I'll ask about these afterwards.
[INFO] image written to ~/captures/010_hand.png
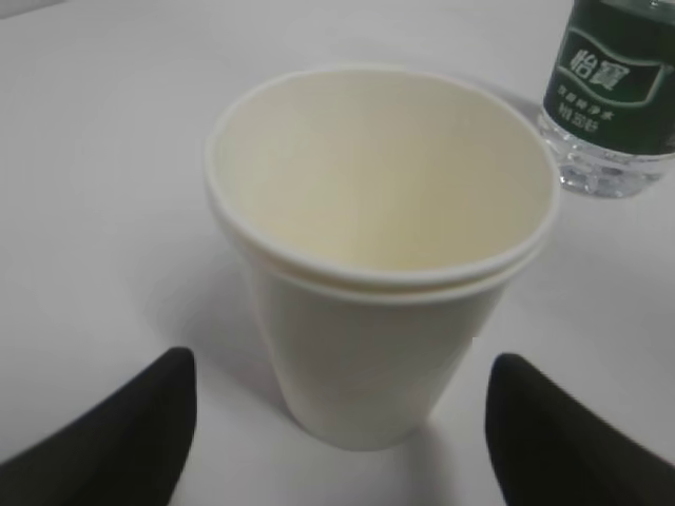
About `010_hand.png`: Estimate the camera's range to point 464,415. Around 154 mm
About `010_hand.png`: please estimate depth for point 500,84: Around 295 mm
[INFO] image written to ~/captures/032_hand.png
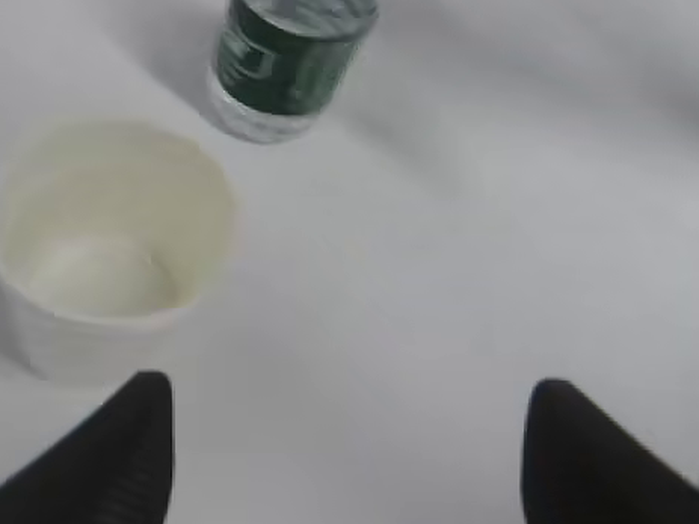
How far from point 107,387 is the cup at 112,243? Around 59 mm
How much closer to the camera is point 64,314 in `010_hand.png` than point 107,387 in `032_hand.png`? 103 mm
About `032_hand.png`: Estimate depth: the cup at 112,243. Around 304 mm
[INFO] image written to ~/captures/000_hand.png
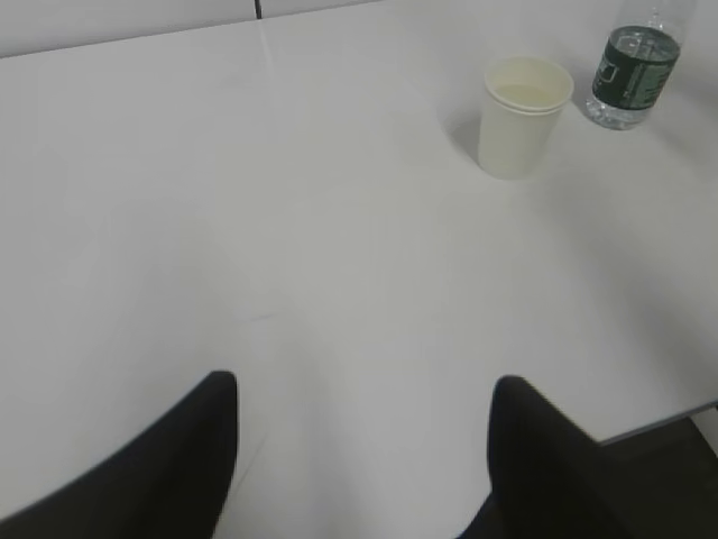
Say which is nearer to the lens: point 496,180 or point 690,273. Point 690,273
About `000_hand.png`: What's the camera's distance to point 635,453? Around 336 mm
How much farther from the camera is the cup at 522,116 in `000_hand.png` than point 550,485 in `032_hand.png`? 331 mm
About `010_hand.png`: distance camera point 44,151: Around 246 mm
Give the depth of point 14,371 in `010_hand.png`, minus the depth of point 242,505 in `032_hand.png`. -113 mm
